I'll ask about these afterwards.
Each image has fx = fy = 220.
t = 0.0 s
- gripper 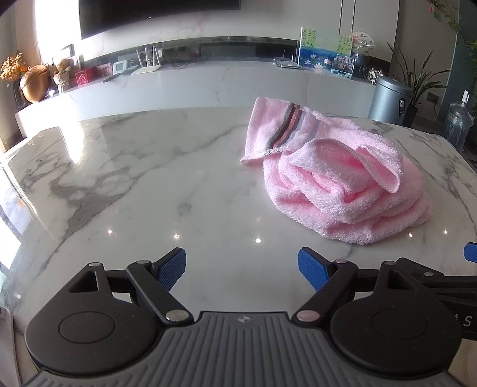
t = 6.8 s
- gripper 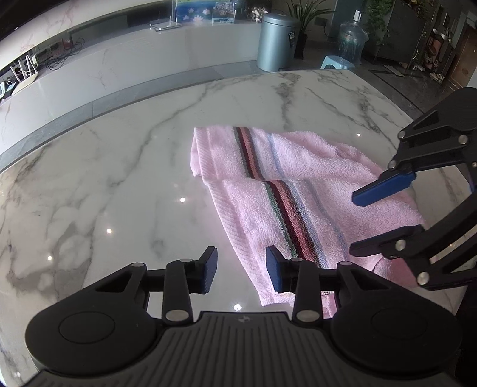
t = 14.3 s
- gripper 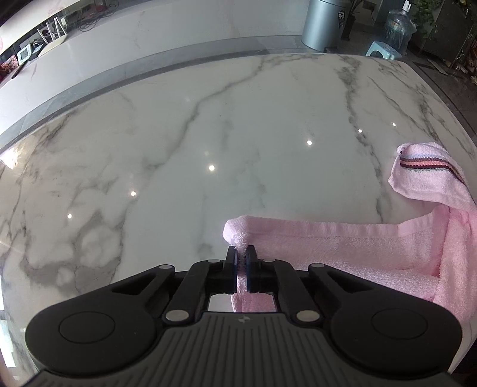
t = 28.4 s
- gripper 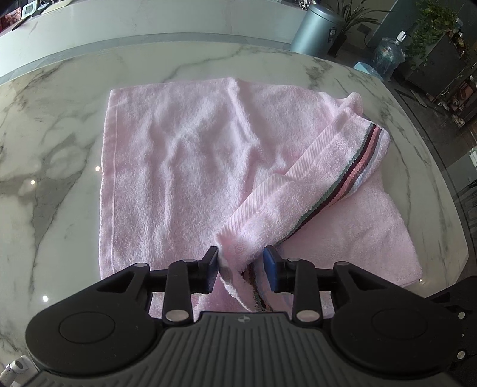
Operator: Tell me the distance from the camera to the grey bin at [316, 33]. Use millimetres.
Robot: Around 1012 mm.
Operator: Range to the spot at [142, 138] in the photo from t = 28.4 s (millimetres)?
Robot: It's about 213 mm away.
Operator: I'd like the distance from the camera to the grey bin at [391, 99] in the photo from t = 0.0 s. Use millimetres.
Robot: Estimated at 1008 mm.
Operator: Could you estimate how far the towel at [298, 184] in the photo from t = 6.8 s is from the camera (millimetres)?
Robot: Close to 202 mm.
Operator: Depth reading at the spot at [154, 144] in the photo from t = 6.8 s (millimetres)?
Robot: 285 mm or so.
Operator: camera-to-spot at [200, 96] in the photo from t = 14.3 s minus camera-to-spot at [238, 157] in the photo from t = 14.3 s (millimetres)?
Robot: About 40 mm further away.
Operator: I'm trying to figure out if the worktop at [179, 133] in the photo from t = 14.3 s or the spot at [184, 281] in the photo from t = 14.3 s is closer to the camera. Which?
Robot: The spot at [184, 281] in the photo from t = 14.3 s is closer to the camera.
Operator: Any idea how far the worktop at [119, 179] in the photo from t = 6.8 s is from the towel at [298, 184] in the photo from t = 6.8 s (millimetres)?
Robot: That's roughly 212 mm.
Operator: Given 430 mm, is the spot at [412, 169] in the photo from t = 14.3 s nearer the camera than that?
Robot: yes
